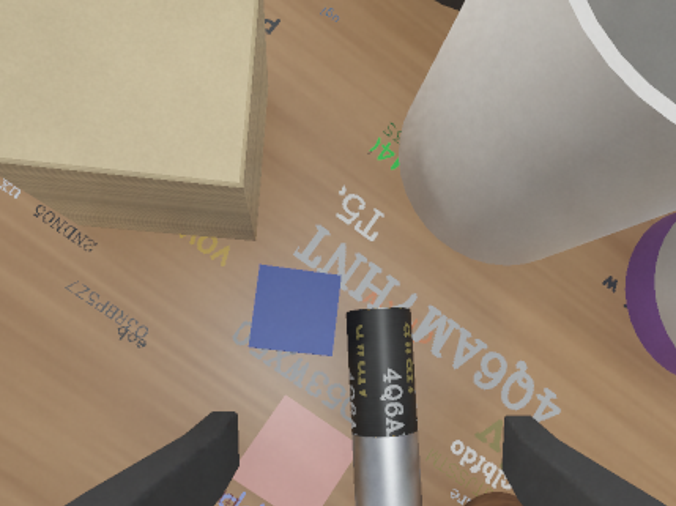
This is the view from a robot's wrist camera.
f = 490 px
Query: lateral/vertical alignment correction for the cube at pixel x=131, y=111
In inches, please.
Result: left 2 inches / up 4 inches
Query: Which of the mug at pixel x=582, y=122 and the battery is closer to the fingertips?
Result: the battery
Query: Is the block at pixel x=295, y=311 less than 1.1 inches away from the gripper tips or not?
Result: no
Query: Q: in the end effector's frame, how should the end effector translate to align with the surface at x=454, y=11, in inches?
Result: right 1 inch / up 6 inches
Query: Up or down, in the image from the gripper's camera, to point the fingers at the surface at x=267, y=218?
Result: up
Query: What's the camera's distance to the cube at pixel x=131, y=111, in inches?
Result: ~4 inches
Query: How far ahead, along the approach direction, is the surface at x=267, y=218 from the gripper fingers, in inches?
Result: ~1 inch
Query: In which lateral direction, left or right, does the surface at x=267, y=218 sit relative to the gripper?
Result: left
